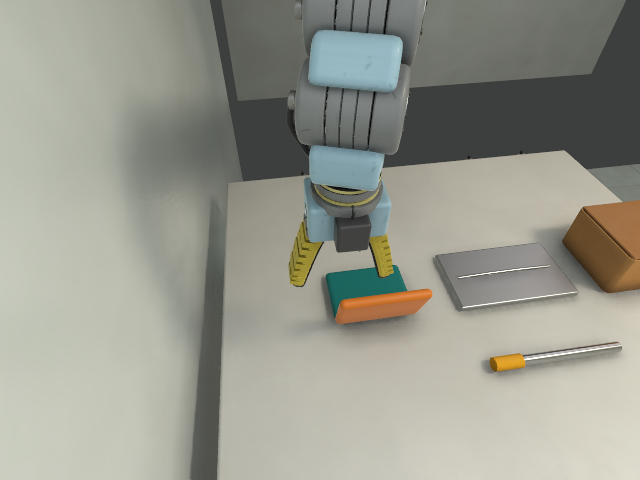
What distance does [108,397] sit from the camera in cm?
34.2

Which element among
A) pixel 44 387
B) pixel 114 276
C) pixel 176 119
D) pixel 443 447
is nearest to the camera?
pixel 44 387

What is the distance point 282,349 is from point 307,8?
0.493m

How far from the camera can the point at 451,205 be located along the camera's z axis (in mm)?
879

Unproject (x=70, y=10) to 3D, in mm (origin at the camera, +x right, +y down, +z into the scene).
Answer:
(-228, -210, 354)

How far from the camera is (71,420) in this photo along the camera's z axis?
0.283m

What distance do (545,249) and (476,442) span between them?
43.4 cm

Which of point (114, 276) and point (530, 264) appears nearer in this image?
point (114, 276)

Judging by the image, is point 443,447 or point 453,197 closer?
point 443,447

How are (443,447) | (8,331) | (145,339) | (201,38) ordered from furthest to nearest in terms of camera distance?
(201,38) → (443,447) → (145,339) → (8,331)

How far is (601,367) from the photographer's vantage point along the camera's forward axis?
1.957ft

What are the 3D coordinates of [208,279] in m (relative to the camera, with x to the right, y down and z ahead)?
(-0.244, 0.086, 0.845)

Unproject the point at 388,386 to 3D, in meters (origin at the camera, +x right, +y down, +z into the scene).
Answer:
(0.103, 0.219, 0.579)

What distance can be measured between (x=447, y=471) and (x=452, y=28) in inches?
132.55

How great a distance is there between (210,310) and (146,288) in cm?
37.6

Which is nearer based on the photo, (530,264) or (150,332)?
(150,332)

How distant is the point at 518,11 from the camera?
3058 millimetres

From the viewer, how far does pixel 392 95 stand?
27.4 cm

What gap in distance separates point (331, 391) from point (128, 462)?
28.8cm

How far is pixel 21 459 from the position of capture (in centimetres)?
22.9

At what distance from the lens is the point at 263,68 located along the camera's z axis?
306.8 centimetres

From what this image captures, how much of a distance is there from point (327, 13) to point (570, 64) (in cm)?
411.7

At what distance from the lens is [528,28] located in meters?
3.163
